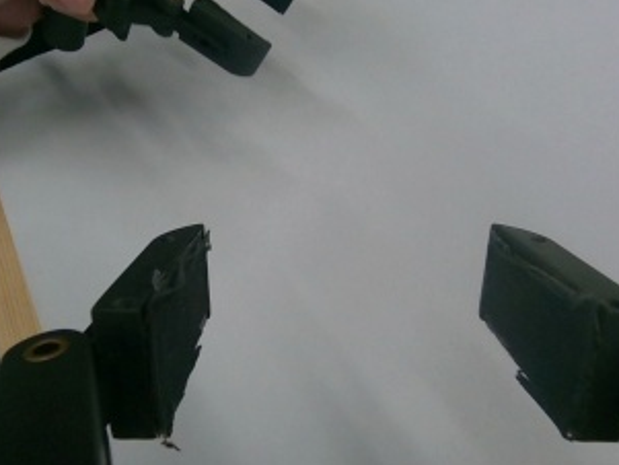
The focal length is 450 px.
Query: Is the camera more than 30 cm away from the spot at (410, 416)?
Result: Nope
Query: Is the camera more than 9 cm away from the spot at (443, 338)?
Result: Yep
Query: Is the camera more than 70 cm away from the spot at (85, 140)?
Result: Nope
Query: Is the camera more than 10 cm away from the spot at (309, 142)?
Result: Yep
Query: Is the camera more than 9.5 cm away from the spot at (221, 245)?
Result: Yep
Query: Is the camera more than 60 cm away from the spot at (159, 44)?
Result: Nope
